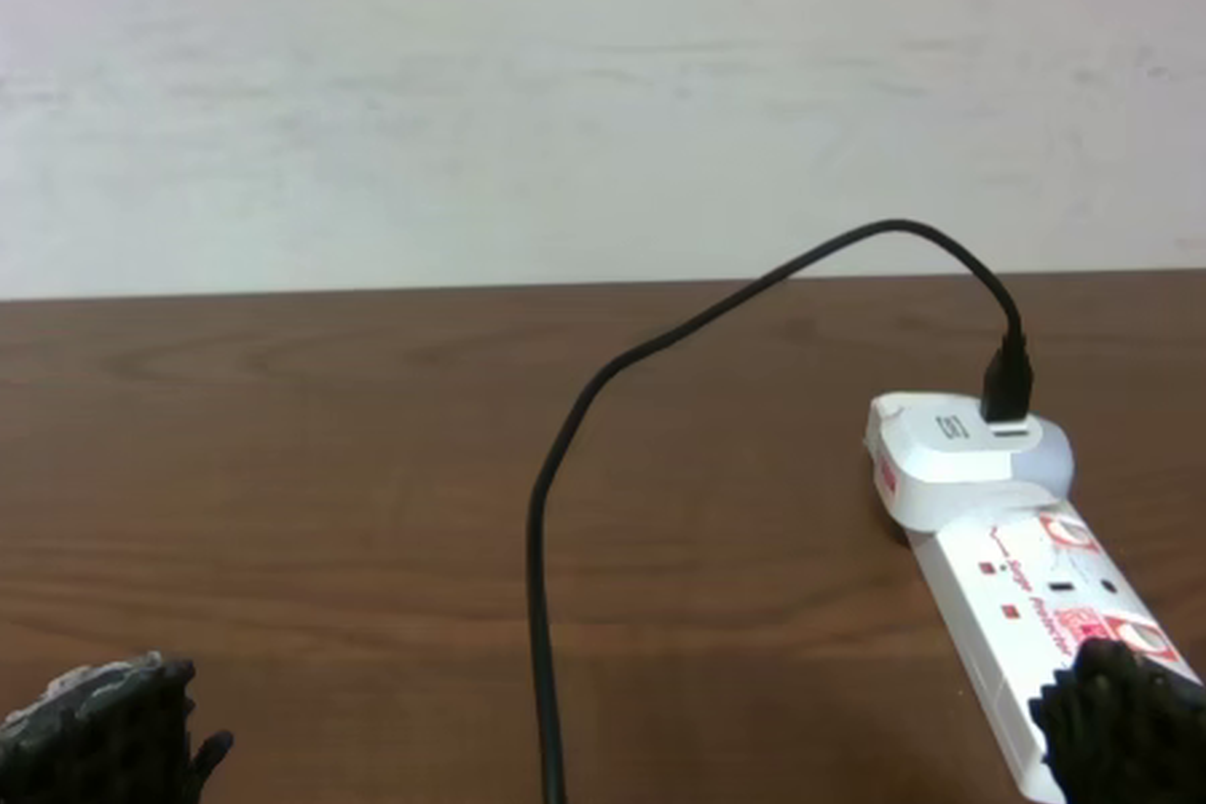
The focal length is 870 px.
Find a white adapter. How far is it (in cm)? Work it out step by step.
Location: (971, 475)
Edges: (944, 614), (1095, 539)
Size in the image = sqrt((1095 - 944)^2 + (614 - 539)^2) = 169 px
Actual size: about 6.6 cm
Depth = focal length * actual size / size in the image = 870 * 6.6 / 169 = 34.0 cm
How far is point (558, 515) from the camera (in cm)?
38.9
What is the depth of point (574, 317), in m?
0.56
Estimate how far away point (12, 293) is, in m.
0.64
